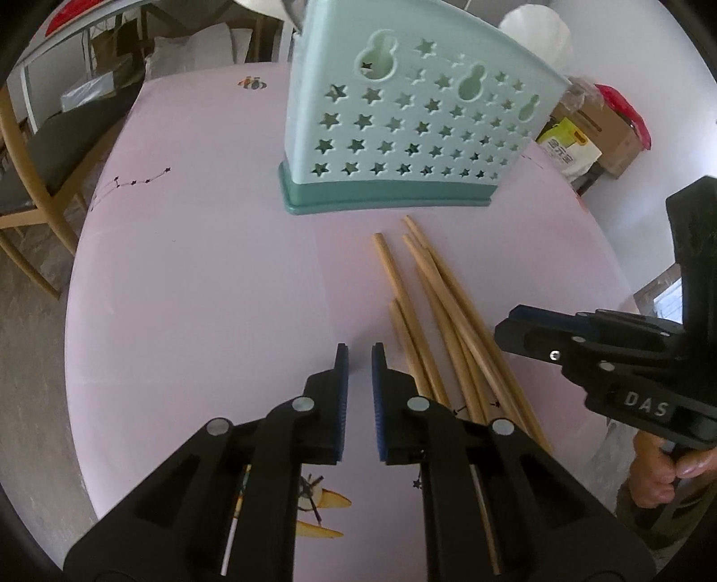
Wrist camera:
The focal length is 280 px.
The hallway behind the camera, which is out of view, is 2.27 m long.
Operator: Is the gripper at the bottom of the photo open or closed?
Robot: Slightly open
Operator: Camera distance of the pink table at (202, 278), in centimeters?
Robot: Approx. 12.8 cm
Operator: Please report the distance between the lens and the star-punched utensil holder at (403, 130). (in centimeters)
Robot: Approx. 13.4 cm
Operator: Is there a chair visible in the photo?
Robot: Yes, there is a wooden chair with a dark seat on the left.
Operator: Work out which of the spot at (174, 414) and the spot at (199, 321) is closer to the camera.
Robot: The spot at (174, 414)
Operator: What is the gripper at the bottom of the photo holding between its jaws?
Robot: Nothing
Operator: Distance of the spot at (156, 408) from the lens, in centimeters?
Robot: Approx. 9.1 cm
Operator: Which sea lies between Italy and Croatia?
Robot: The Adriatic Sea
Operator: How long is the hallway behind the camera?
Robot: The hallway is 2.27 m long.
